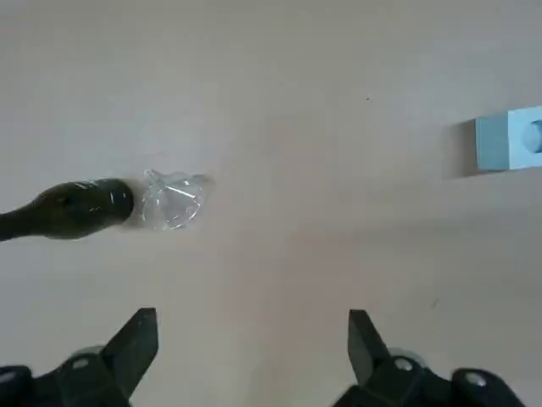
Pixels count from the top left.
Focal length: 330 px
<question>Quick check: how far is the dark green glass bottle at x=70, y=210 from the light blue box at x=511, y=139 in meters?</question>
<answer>about 0.655 m</answer>
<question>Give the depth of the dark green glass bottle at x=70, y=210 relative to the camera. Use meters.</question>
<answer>about 0.454 m</answer>
